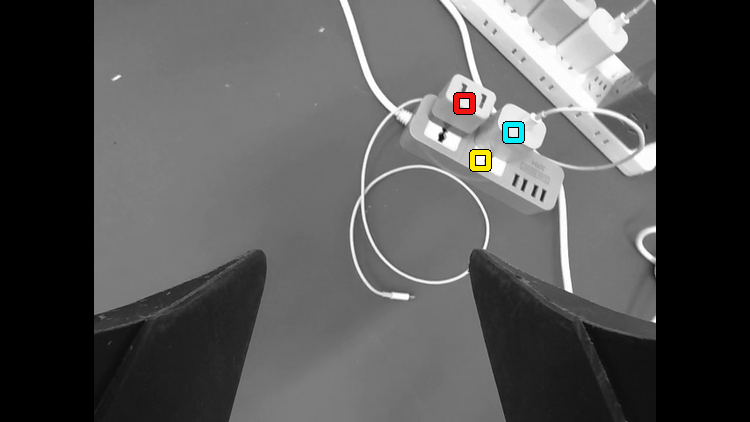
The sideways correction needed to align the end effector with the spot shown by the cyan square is 117 millimetres right.
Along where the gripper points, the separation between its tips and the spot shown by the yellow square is 161 millimetres.
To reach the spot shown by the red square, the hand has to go right.
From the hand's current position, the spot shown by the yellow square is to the right.
